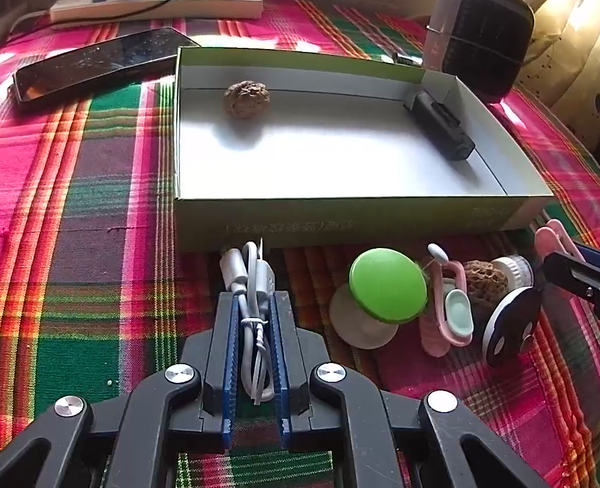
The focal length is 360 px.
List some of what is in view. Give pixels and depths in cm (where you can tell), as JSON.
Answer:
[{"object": "walnut", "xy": [245, 99], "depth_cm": 20.8}, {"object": "power strip", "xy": [213, 7], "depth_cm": 33.4}, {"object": "phone", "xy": [100, 65], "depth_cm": 22.4}, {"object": "coiled white cable", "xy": [251, 275]}, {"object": "shallow green-and-white box", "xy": [368, 216], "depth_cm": 16.5}]

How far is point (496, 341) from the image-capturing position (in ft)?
0.481

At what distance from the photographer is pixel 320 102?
257 mm

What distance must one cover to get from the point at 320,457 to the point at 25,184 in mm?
204

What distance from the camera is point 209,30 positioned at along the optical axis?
1.049ft

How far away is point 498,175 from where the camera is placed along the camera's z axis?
251 mm

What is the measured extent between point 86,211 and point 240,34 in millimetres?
265

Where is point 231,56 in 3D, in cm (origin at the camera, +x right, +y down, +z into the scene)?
(-4.5, -13.0, 22.3)

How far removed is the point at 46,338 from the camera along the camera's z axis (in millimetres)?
118

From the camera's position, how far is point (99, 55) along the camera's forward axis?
234mm

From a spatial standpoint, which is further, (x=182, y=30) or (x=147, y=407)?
(x=182, y=30)

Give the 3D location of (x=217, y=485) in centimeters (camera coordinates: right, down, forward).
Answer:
(-2.6, 8.8, 10.6)

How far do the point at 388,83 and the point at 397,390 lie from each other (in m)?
0.234

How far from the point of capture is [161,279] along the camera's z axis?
149mm

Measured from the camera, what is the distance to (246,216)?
146 millimetres

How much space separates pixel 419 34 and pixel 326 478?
579 mm

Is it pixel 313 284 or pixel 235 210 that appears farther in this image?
pixel 313 284
